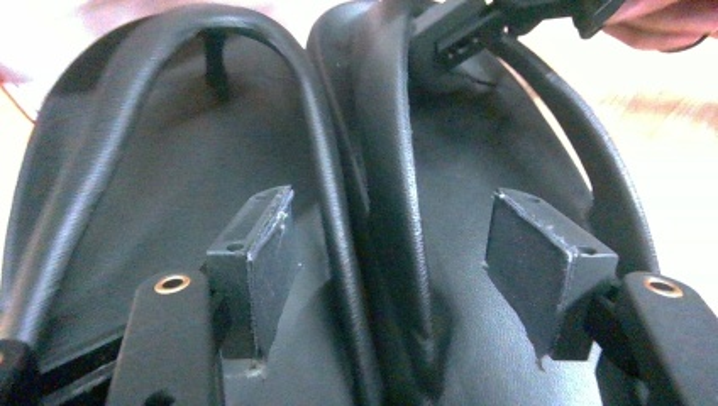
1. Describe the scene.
Two black, rounded items with raised curved straps or edges, resembling a pair of sandals, fill most of the view. Dark gripper jaws with worn edges reach in from the bottom, and part of a hand shows at the top right. The surface behind is pale and very bright.
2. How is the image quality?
The image is soft and grainy, with an overexposed background.
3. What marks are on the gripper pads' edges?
Pale scuffs and worn edges
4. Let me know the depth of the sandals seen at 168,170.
around 14.6 cm
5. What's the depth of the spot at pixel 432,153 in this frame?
around 16.1 cm
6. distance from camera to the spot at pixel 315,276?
around 11.6 cm
